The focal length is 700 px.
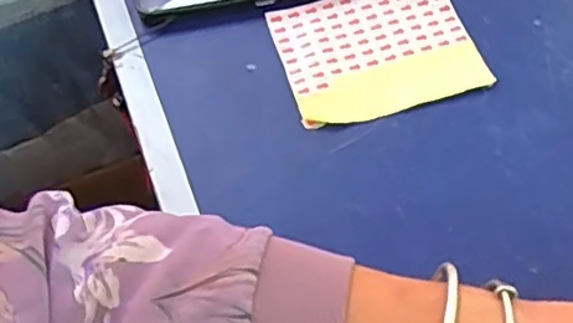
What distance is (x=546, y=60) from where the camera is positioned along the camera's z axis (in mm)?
435

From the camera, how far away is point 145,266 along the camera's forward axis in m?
0.309

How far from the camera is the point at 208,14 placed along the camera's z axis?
463 millimetres

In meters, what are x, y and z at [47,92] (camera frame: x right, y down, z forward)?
(-0.202, -0.059, 0.601)

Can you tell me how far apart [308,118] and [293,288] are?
0.447ft

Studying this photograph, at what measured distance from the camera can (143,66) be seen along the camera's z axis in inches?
17.64

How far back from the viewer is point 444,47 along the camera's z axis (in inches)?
17.46

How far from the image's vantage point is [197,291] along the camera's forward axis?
29.9cm

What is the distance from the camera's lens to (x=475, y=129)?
41.0 cm

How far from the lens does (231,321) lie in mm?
290

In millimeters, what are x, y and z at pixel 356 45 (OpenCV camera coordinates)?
(46, -75, 448)

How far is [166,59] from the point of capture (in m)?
0.451

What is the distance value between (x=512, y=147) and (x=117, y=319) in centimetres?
24.3

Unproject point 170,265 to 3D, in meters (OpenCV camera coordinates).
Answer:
(-0.050, 0.045, 0.308)

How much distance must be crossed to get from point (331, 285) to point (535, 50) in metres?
0.227

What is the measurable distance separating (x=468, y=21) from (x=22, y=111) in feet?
1.240

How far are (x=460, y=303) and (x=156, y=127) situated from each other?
22.1cm

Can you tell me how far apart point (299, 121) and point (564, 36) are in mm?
183
